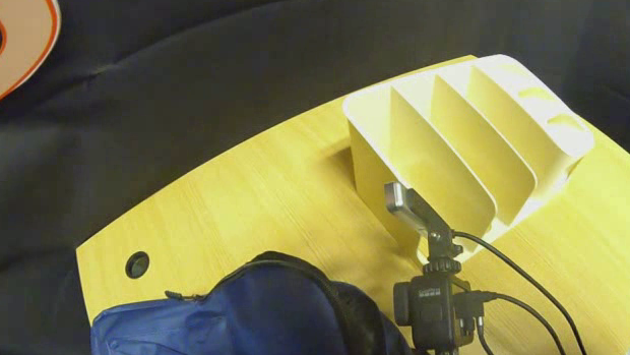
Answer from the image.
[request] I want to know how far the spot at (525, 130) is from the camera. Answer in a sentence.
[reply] The depth of the spot at (525, 130) is 45.0 centimeters.
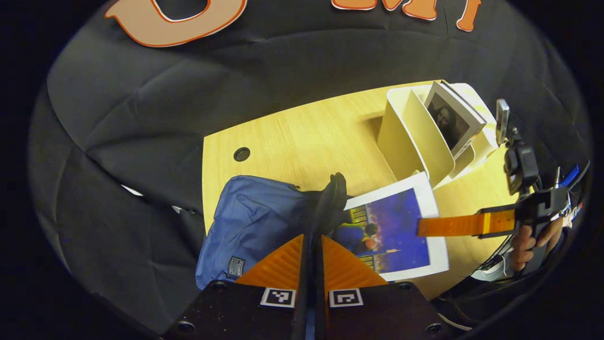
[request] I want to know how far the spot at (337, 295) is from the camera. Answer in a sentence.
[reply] The depth of the spot at (337, 295) is 6.6 centimeters.
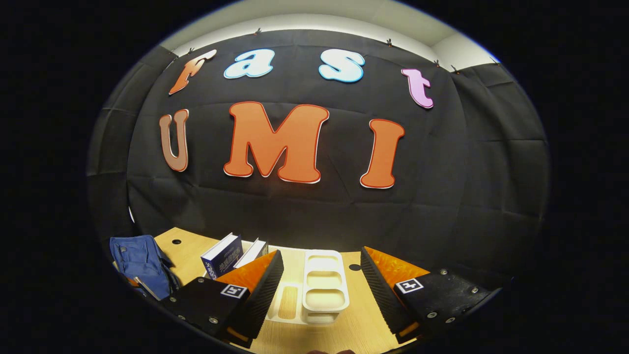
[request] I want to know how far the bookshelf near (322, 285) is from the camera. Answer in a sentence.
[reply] The depth of the bookshelf near (322, 285) is 29.4 centimeters.
